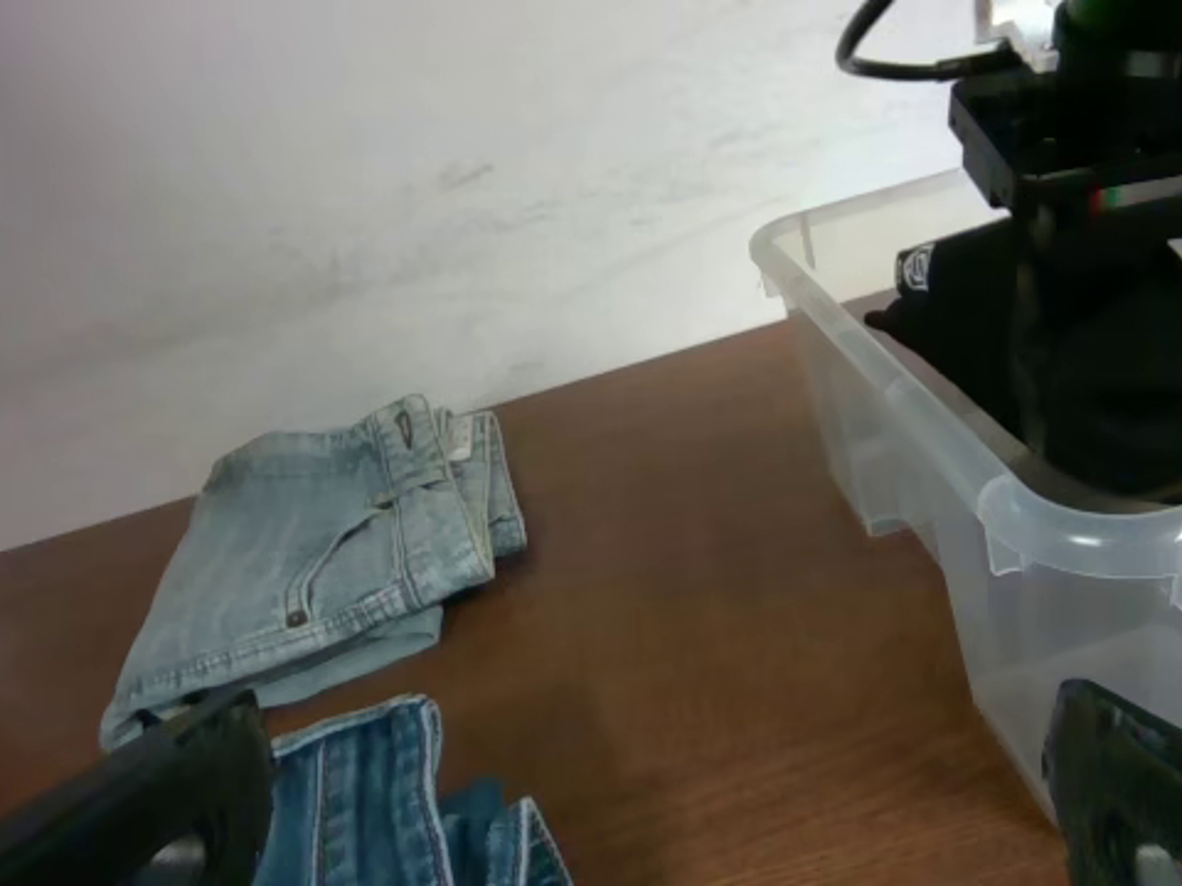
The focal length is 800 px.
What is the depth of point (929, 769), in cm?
27.3
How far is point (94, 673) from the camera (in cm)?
45.4
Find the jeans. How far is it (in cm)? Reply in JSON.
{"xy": [358, 520], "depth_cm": 47.1}
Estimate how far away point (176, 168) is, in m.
0.53
